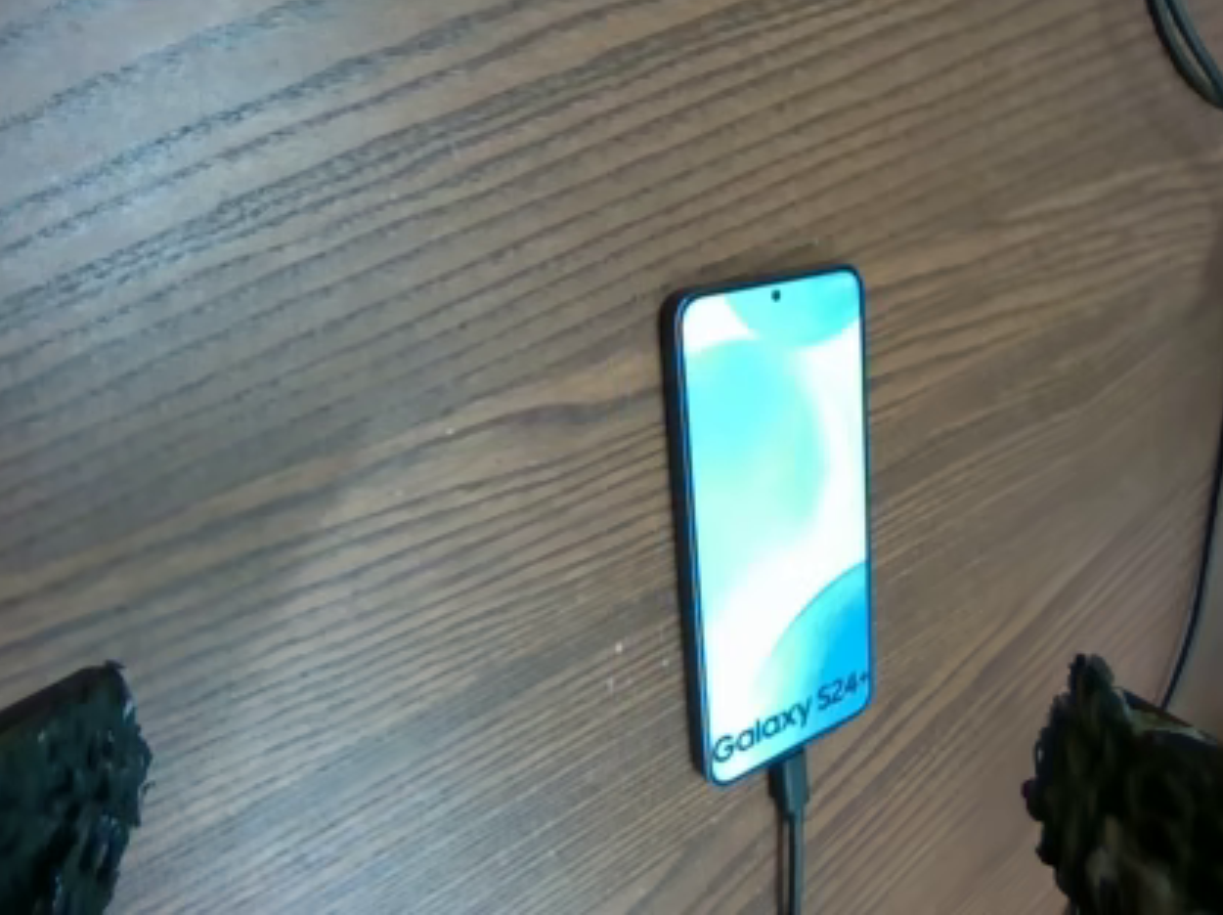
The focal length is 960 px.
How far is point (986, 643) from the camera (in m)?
0.388
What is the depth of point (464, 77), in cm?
22.8
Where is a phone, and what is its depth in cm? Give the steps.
Pixel: (766, 338)
Opposite edges: (763, 278), (774, 759)
Apparent size = √((774 − 763)² + (759 − 278)²) = 481 px
Physical size ≈ 15.6 cm
Distance from the camera = focal length × physical size / apparent size = 960 × 15.6 / 481 = 31.1 cm
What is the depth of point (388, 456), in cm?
23.0
